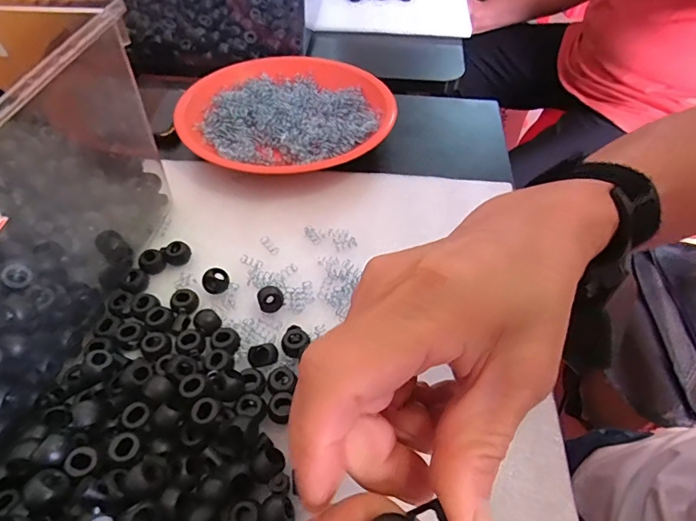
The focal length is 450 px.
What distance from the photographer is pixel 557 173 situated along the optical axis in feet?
0.705

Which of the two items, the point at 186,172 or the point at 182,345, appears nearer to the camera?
the point at 182,345

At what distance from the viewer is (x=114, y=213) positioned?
30.1 centimetres

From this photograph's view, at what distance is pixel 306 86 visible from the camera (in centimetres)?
46.5

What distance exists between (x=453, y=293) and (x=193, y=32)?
49.9 cm

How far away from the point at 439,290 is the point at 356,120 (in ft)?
1.061

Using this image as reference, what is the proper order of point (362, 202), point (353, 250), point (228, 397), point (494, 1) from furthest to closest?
point (494, 1) → point (362, 202) → point (353, 250) → point (228, 397)

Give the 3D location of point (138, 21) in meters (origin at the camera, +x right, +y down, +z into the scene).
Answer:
(-0.232, -0.265, 0.498)

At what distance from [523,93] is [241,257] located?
939 mm

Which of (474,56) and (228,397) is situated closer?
(228,397)

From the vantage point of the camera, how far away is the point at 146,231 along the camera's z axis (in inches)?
13.43

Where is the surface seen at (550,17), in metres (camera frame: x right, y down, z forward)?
(0.459, -0.551, 1.021)

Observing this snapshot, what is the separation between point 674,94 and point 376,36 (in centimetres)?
51.3

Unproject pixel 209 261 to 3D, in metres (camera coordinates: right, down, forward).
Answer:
(-0.100, 0.001, 0.326)

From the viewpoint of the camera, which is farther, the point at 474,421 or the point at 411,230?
the point at 411,230

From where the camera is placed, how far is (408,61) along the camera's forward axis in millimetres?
579

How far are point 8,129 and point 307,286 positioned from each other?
227mm

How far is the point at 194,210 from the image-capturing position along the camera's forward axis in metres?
0.359

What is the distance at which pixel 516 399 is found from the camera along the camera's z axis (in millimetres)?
138

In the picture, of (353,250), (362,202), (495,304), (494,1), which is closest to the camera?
(495,304)

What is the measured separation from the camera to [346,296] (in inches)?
12.05

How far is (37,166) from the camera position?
29.1 cm

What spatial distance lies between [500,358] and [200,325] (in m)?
0.200
